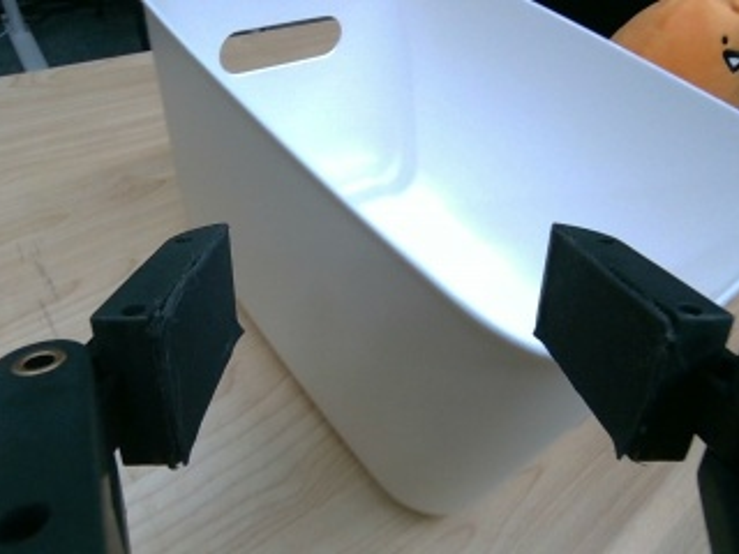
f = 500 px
Estimate the camera's range to the surface at 51,273. Measure in m.
roughly 0.283m

Is it more than 0.2m from the camera to the plush at 698,35? (yes/no)
yes

Compute the depth of the surface at 232,61 in camera coordinates. Measure in m.
roughly 0.473m

